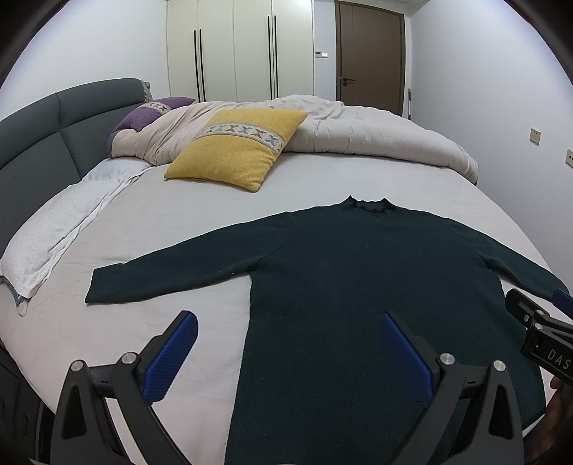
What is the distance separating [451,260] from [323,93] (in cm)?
258.8

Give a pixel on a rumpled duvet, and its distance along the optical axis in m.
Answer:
(376, 132), 0.723 m

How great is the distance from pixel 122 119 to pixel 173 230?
1.44m

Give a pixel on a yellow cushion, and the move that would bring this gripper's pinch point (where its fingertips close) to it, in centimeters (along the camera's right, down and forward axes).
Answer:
(236, 146), offset (-15.4, -34.0, 47.7)

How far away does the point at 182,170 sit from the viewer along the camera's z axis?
0.66m

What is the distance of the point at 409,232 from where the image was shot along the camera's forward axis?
0.39 m

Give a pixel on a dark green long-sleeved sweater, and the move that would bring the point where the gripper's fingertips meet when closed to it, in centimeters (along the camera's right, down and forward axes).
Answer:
[358, 279], offset (10.6, 1.3, 18.2)

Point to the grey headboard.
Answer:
(43,143)

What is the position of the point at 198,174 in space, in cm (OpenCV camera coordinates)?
(-28.5, -23.3, 64.1)

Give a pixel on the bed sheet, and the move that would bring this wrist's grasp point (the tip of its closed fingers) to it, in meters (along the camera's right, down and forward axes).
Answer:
(172, 229), offset (-0.264, -0.076, 0.324)

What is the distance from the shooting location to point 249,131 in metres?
0.62

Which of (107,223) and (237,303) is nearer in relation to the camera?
(237,303)

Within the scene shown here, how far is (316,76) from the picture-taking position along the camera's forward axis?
1.95 metres

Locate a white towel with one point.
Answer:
(53, 236)

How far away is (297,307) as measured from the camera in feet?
0.91

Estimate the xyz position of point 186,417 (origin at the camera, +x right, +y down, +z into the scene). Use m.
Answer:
(-0.111, 0.189, 0.167)

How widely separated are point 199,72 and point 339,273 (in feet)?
9.16

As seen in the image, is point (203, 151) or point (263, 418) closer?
point (263, 418)

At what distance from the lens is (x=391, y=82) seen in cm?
192.6

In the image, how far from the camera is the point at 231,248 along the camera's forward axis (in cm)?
38.7

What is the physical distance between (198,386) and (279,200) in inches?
17.18

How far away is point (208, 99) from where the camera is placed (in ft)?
6.72
